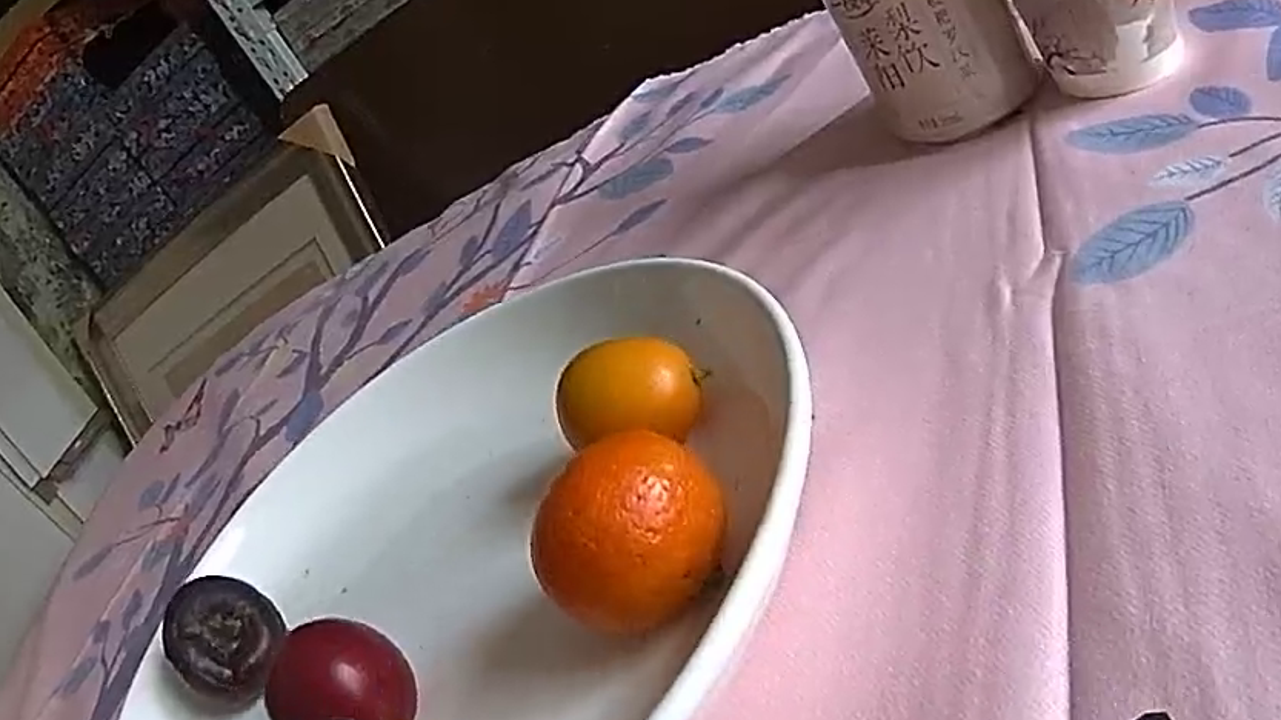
**In the actual world, the yellow fruit near (623, 385) is how far from the orange near (632, 510) (mm)?**
67 mm.

**I want the one farther from the camera, the orange near (632, 510) or the yellow fruit near (623, 385).**
The yellow fruit.

**Before I do anything, I need to know how wide the orange near (632, 510) is. Report lengths in mm.**
38 mm.

